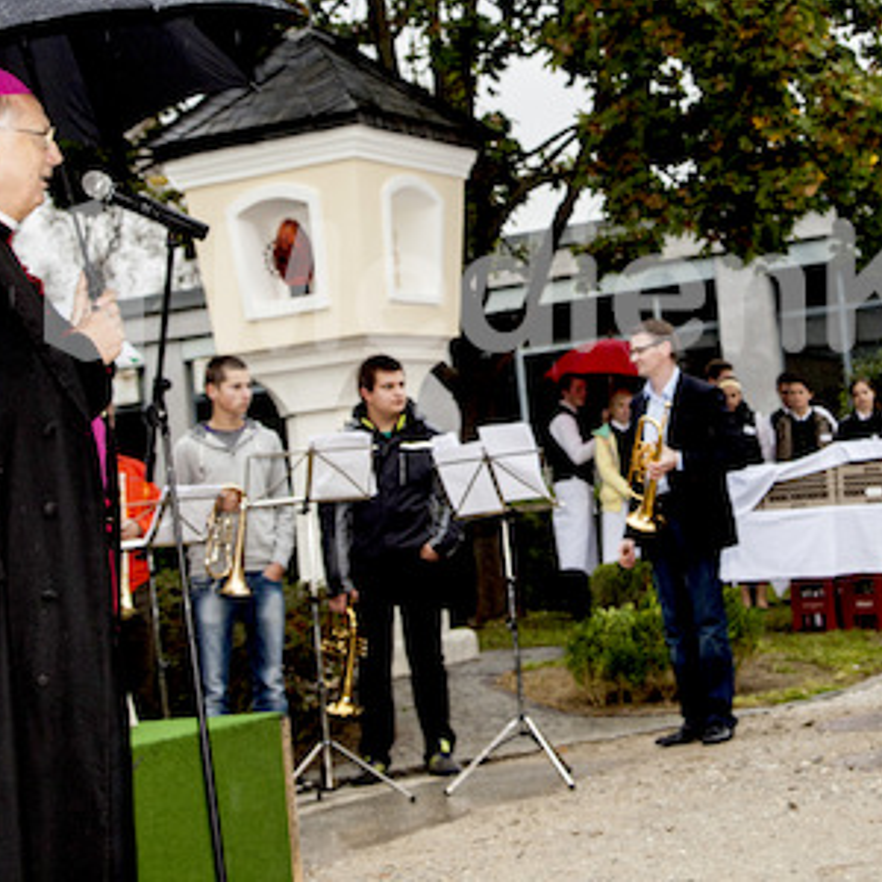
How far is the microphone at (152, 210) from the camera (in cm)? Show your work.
Opposite edges: (81, 177), (203, 239)
True size parallel to the image plane ≈ 34.7 cm
Apparent size = sqrt((203 - 81)^2 + (239 - 177)^2) = 137 px
Focal length ≈ 1720 px
Distance from the camera = focal length * true size / apparent size = 1720 * 34.7 / 137 = 435.6 cm
